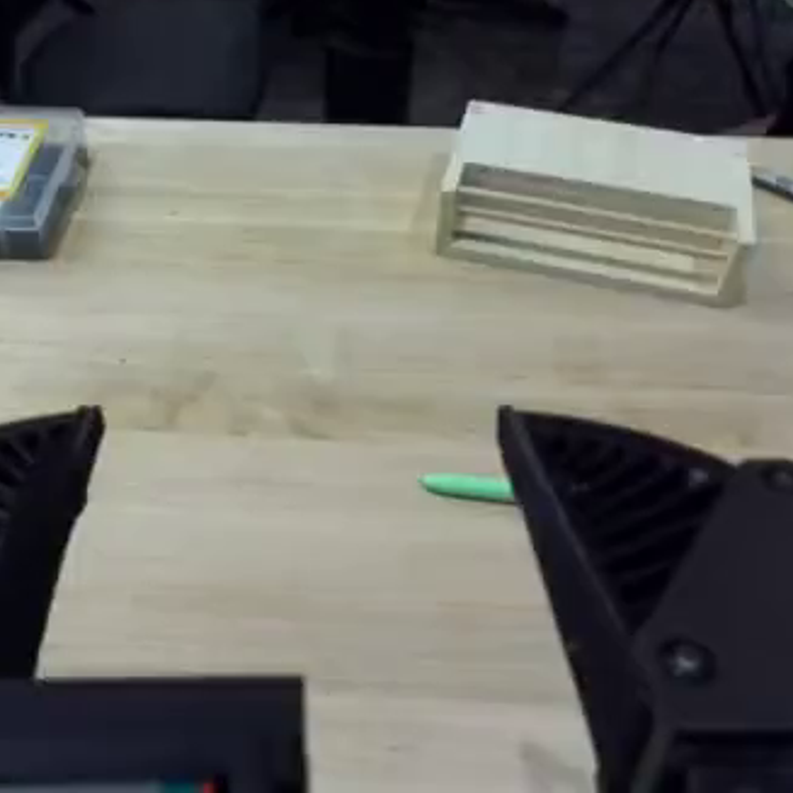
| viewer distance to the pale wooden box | 55.0 cm |
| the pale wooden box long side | 18.5 cm |
